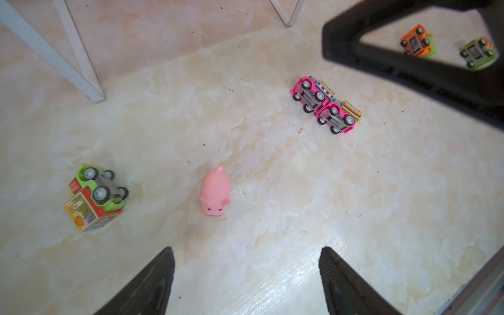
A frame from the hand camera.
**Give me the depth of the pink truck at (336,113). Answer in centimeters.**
Roughly 22.5 cm from the viewpoint.

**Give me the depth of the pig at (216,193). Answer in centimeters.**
Roughly 18.0 cm from the viewpoint.

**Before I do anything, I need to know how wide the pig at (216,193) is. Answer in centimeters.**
2.9 cm

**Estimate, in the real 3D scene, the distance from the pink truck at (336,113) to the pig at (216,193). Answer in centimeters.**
About 17.5 cm, straight-line.

